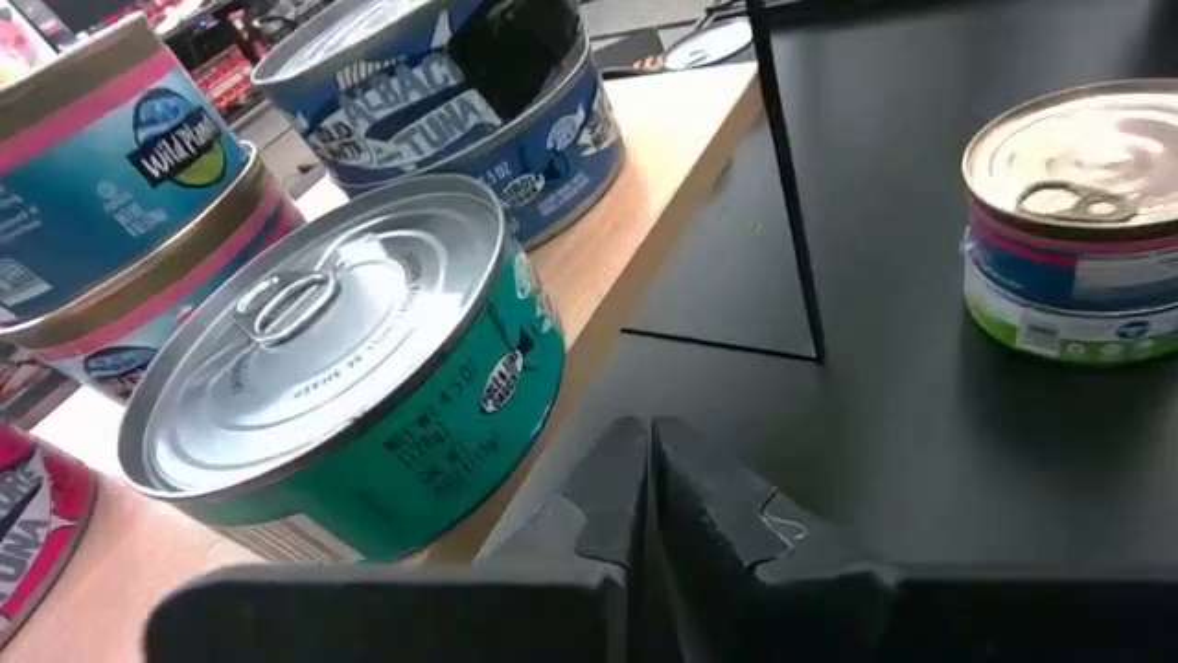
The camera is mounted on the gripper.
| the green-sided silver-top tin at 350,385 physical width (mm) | 71 |
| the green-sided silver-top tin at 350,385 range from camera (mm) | 99 |
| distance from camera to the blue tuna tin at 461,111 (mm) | 138 |
